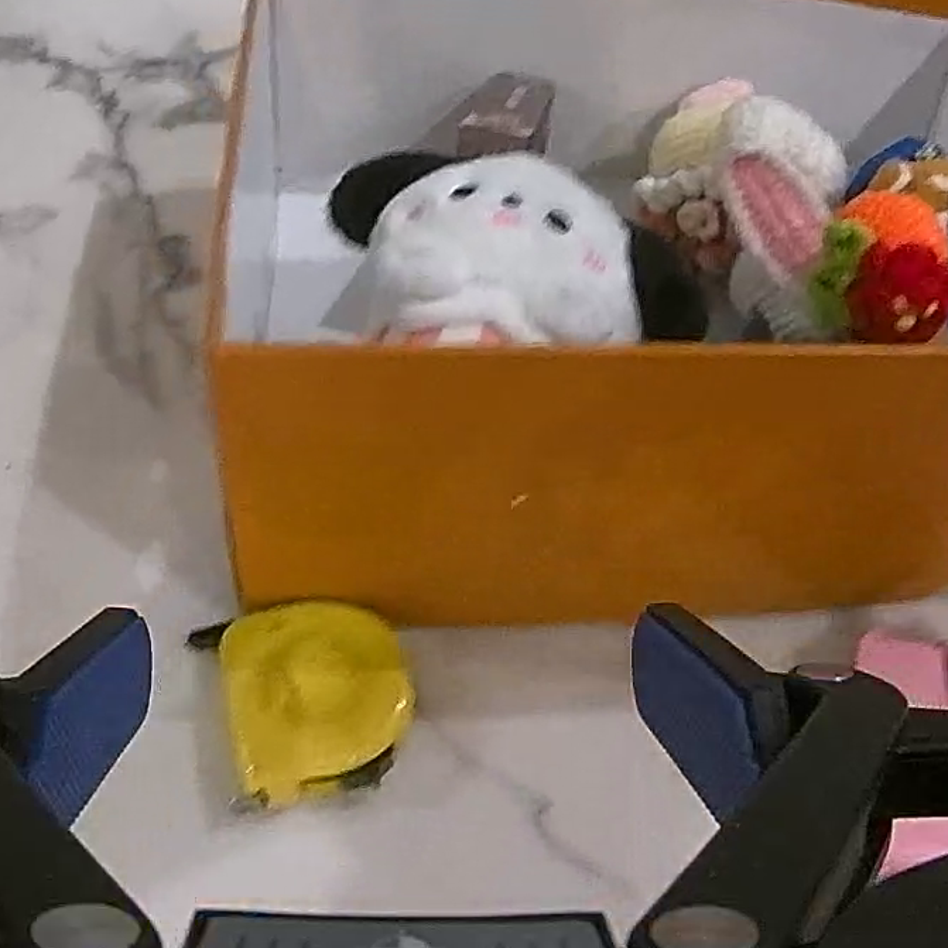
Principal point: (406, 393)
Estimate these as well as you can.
position of the knitted bunny wrt camera, x right, y forward, z up, units mm?
(120, 314, 61)
where is the pink snap pouch relative to the camera? answer as x, y, z in mm, using x right, y forward, z up.
(153, 252, -83)
What are the coordinates, in mm, of the yellow tape measure in a camera-centered frame with axes x right, y forward, z up?
(-17, 250, -79)
Tell me the x, y and z of the white plush dog as seen from the camera, in mm, with x right, y forward, z up.
(30, 277, 28)
